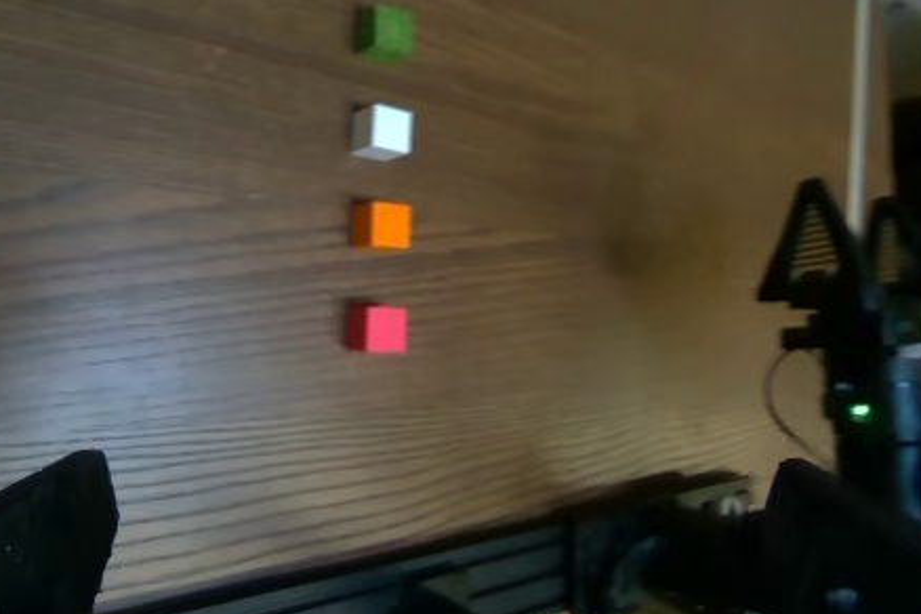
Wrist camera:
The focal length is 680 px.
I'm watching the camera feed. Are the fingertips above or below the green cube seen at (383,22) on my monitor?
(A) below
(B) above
A
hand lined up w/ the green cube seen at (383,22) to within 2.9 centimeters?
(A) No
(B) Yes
A
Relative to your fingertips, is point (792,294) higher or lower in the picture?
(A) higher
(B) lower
A
